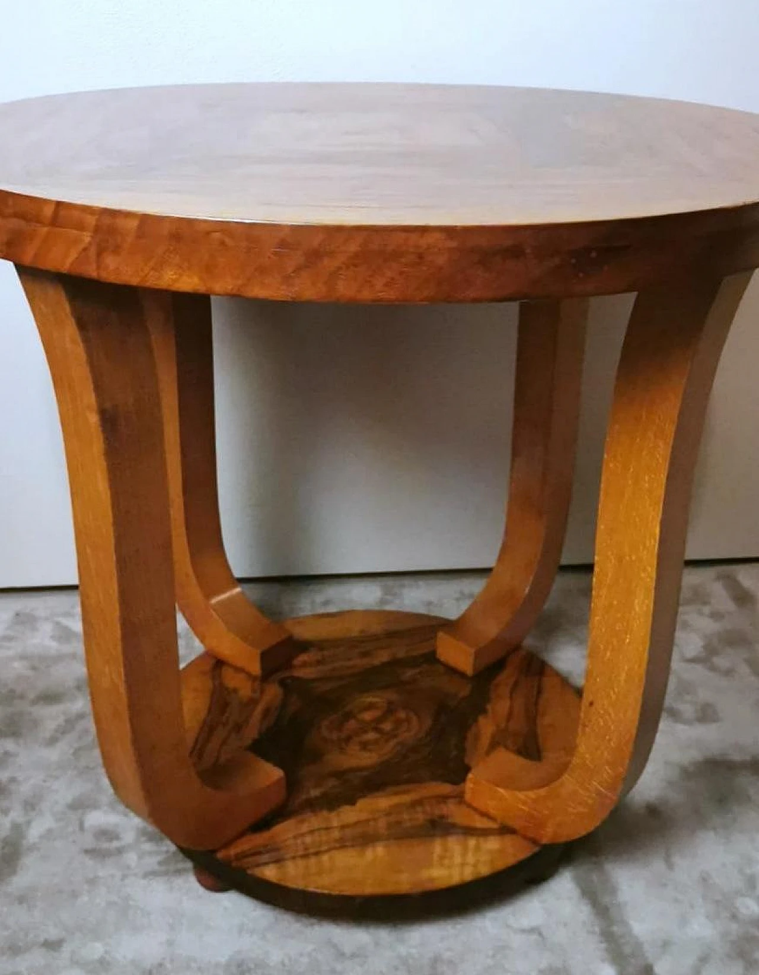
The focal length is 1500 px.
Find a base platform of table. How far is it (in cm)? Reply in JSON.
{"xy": [375, 765], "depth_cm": 123.7}
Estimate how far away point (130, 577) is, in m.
1.004
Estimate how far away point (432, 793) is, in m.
1.208
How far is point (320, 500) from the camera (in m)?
1.559
